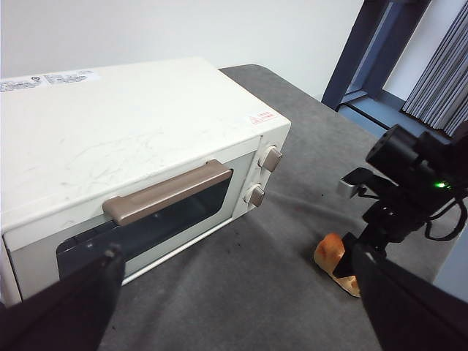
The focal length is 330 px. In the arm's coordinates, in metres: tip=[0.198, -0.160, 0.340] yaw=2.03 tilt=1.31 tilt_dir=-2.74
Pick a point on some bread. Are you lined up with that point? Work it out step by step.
Bread: pixel (330, 253)
Spot straight below the gripper: below the picture
Error right in the picture ≈ 0.201 m
Error up in the picture ≈ 0.269 m
Picture right, in the arm's axes = (cos(yaw), sin(yaw)) = (cos(2.03), sin(2.03)) = (-0.443, 0.896)
Picture up, in the arm's axes = (-sin(yaw), cos(yaw)) = (-0.896, -0.443)
Move = error right · picture right + error up · picture up = 0.201 · (-0.443, 0.896) + 0.269 · (-0.896, -0.443) = (-0.330, 0.061) m
Target = tip + move = (0.198, -0.160) + (-0.330, 0.061) = (-0.132, -0.099) m
Length of the move = √((-0.330)² + 0.061²) = 0.336 m
Lined up (within 0.02 m)? 0.336 ≥ 0.02, so no
